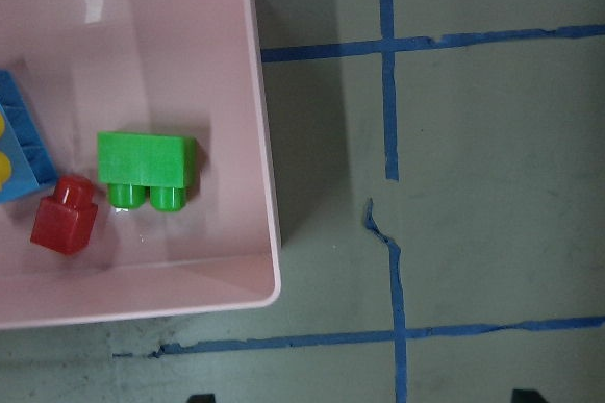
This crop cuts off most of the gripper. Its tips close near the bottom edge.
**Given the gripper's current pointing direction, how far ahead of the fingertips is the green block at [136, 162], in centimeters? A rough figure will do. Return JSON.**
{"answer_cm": 21}

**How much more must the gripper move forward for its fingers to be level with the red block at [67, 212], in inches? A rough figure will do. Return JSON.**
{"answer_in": 8}

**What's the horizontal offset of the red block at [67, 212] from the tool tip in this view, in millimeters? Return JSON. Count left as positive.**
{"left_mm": 209}

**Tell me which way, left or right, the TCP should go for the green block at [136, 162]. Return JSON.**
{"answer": "left"}

